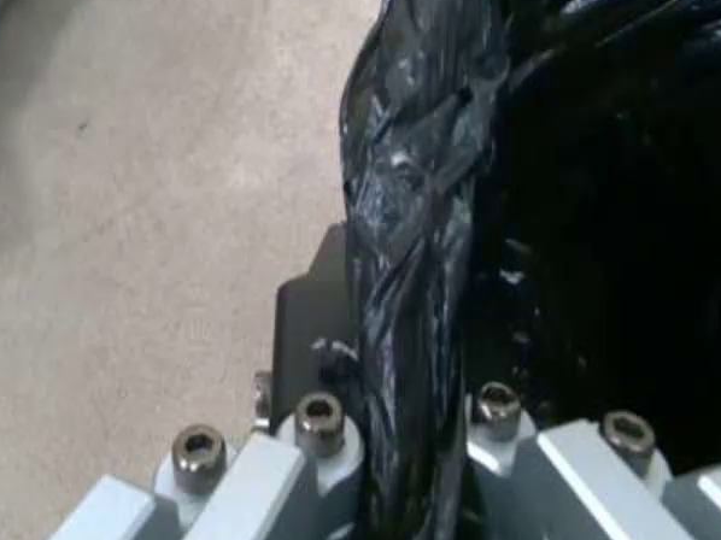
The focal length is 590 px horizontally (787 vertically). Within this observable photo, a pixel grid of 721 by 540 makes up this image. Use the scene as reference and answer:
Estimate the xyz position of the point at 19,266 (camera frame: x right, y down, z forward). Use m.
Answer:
(-0.279, -0.002, 0.455)

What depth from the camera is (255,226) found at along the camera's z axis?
49.3cm

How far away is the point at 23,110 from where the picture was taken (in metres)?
0.52

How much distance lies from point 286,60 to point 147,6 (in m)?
0.16

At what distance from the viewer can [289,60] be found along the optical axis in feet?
1.89

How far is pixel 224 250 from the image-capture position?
0.48 meters

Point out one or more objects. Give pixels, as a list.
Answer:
- black bag [416,236]

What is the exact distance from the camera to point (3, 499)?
380 mm

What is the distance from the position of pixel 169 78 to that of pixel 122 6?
10.0 cm

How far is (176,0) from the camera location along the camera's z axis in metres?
0.60

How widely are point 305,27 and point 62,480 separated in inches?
15.36

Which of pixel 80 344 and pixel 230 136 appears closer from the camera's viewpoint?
pixel 80 344

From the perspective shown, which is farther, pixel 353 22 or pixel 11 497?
pixel 353 22

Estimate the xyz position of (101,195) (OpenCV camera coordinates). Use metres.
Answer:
(-0.225, -0.048, 0.493)

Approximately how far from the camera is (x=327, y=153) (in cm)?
53.3

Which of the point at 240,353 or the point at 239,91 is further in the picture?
the point at 239,91

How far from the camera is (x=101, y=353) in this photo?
1.419 feet

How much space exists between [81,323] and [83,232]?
2.66 inches
